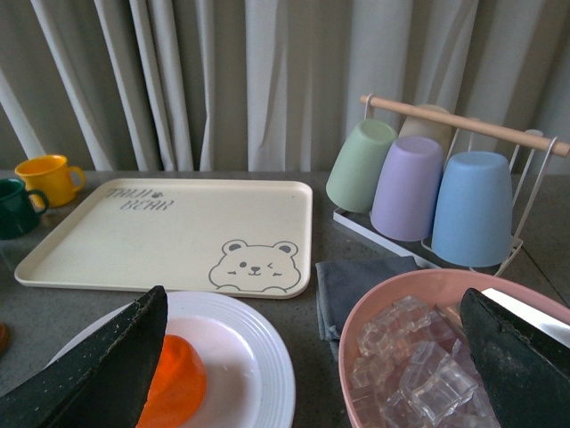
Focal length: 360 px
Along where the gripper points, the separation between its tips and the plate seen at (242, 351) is 14.5 cm.
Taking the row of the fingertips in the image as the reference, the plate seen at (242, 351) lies below it.
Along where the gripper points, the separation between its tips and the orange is 9.0 cm.
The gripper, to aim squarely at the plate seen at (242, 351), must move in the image down.
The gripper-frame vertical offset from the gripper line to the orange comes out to 17.9 cm down.
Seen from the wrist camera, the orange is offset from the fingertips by 9.1 cm left.
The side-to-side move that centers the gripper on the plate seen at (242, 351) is 4.7 cm left.
